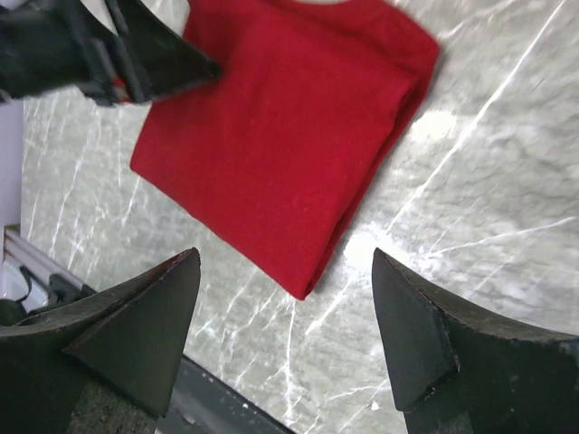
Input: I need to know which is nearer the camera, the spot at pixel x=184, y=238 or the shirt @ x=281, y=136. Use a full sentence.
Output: From the camera's viewpoint, the closer of the spot at pixel x=184, y=238 and the shirt @ x=281, y=136 is the shirt @ x=281, y=136.
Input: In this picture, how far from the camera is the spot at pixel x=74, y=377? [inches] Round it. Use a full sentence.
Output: The spot at pixel x=74, y=377 lies at roughly 3 inches from the camera.
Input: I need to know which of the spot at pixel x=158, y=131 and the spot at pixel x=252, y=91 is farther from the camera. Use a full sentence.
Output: Comparing the spot at pixel x=252, y=91 and the spot at pixel x=158, y=131, the more distant object is the spot at pixel x=158, y=131.
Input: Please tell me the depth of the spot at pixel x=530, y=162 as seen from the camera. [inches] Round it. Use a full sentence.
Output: Measured from the camera, the spot at pixel x=530, y=162 is 9 inches away.
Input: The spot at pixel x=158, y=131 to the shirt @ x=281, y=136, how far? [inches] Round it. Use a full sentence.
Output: Between the spot at pixel x=158, y=131 and the shirt @ x=281, y=136, the distance is 6 inches.
